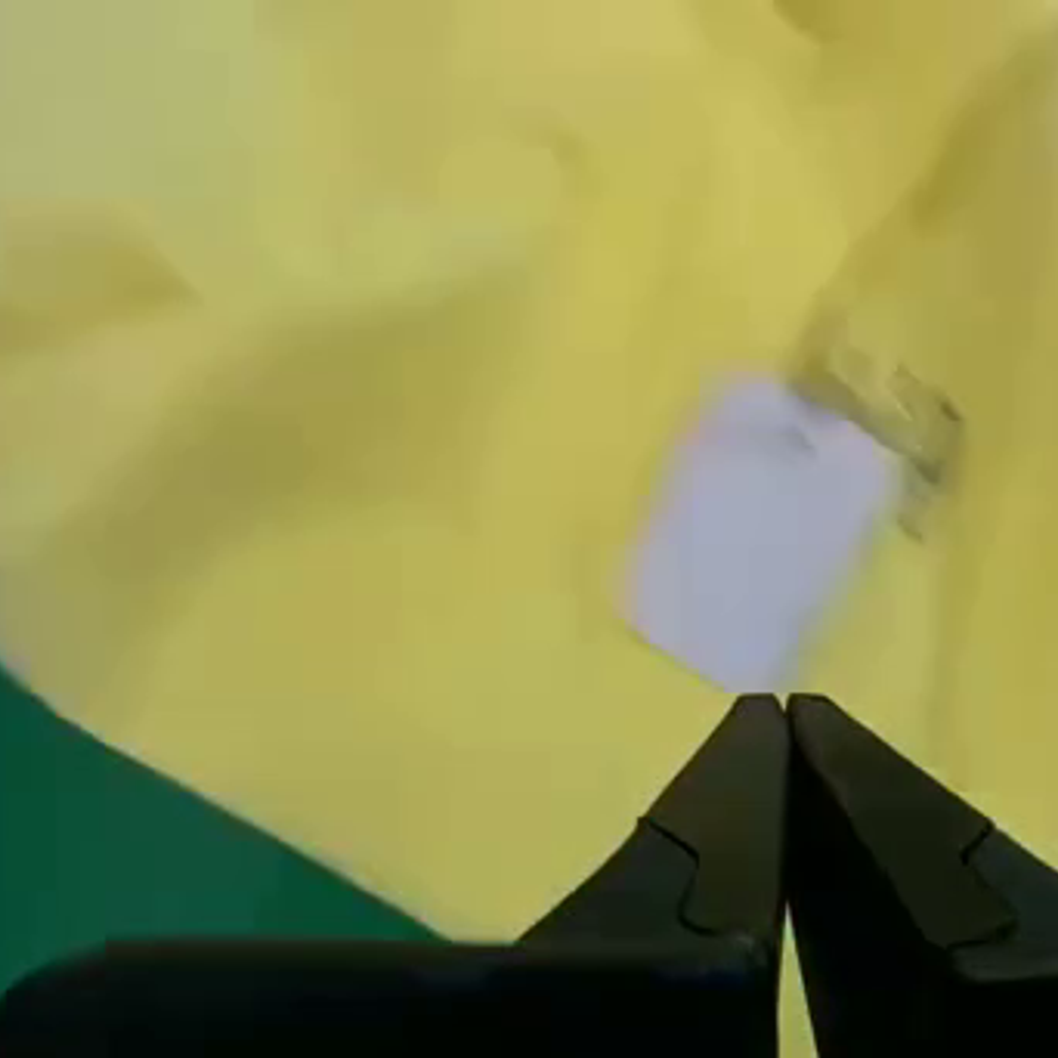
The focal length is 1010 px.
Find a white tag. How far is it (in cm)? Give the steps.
Location: (750, 558)
Endpoints: (682, 661), (822, 409)
Apparent size = √((822 - 682)² + (661 - 409)²) = 288 px
Actual size ≈ 5.0 cm
Distance = focal length × actual size / apparent size = 1010 × 5.0 / 288 = 17.5 cm
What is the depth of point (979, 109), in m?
0.183
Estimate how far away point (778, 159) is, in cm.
18.0
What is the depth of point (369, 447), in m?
0.159
